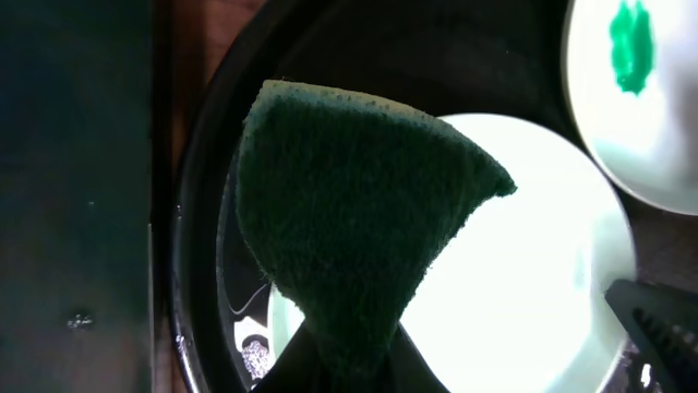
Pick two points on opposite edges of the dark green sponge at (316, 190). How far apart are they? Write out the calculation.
True size: about 4.5 cm
Edge pixels: (244, 135), (423, 273)
Apparent size = sqrt((423 - 244)^2 + (273 - 135)^2) = 226 px
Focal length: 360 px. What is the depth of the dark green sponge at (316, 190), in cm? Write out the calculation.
Depth = focal length * true size / apparent size = 360 * 4.5 / 226 = 7.2 cm
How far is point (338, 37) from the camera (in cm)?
15.6
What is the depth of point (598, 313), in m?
0.19
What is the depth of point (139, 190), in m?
0.15
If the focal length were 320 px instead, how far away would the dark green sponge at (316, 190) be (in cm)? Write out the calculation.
Depth = focal length * true size / apparent size = 320 * 4.5 / 226 = 6.4 cm
